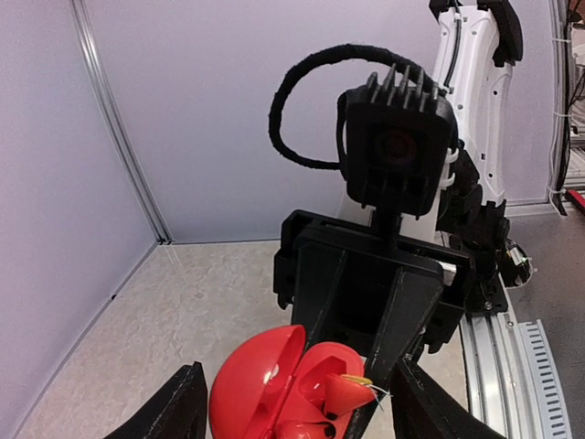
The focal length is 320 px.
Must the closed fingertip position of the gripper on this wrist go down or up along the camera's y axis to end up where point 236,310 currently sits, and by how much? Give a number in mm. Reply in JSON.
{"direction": "down", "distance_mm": 109}

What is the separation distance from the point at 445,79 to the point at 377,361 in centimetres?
27.1

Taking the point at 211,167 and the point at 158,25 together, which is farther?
the point at 211,167

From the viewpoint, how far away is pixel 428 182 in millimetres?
104

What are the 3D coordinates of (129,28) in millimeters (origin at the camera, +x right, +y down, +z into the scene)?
(-382, -446, 594)

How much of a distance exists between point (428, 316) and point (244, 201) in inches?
27.41

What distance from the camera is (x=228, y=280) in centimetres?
63.3

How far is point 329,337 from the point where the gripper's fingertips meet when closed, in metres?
0.036

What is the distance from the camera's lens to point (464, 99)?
0.250 m

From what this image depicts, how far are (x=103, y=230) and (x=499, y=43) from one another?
0.844 m

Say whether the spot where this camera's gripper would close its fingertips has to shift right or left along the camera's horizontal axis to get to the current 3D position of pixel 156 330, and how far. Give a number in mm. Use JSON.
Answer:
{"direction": "left", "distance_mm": 256}

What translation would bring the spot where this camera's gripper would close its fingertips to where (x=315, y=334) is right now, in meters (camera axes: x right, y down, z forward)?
(0.007, -0.010, 0.018)

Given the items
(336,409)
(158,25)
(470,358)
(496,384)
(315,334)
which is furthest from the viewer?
(158,25)

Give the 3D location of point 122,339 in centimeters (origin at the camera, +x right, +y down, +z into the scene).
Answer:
(-32.9, 23.0, 53.5)

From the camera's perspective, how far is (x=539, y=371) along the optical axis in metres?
0.298

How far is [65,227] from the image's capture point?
58.4cm

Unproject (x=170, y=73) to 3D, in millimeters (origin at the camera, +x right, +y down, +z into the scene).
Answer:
(-277, -330, 642)

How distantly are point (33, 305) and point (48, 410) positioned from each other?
0.691 ft

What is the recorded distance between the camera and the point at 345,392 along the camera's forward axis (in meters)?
0.083

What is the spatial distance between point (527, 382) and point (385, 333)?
359 millimetres

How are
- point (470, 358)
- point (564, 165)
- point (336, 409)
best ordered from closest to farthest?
point (336, 409), point (470, 358), point (564, 165)

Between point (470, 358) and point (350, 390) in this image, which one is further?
point (470, 358)

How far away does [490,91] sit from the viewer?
0.320 m

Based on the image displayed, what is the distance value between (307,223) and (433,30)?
0.540 meters

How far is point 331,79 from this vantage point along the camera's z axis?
1.913 feet

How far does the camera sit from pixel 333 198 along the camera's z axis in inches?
28.59

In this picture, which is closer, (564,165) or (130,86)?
(564,165)
